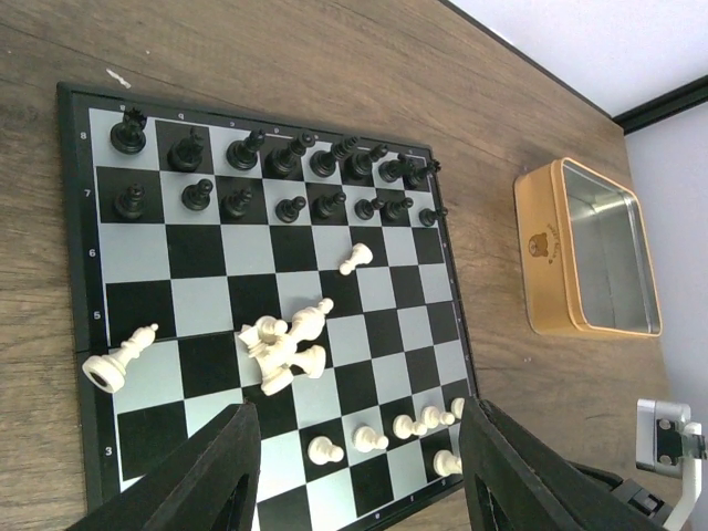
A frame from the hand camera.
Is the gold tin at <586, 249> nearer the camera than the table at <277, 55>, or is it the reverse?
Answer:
table
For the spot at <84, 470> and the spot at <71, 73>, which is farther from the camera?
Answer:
spot at <71, 73>
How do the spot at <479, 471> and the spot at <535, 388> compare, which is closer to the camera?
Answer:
spot at <479, 471>
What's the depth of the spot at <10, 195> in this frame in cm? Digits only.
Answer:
21.6
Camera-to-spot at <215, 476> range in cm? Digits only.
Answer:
6.8
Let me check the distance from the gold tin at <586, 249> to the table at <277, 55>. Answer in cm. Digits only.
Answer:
45.7
